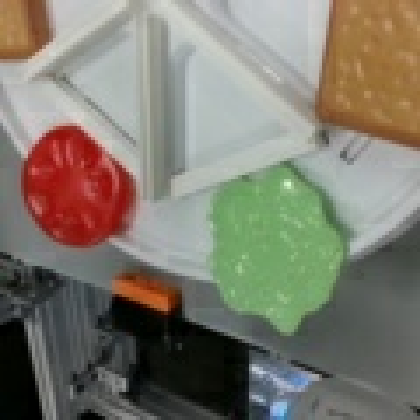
Weighing the toast at (372, 75) against the green round at (278, 257) for camera distance, the nearer is the toast.
The red round at (78, 197) is approximately 62 mm in width.
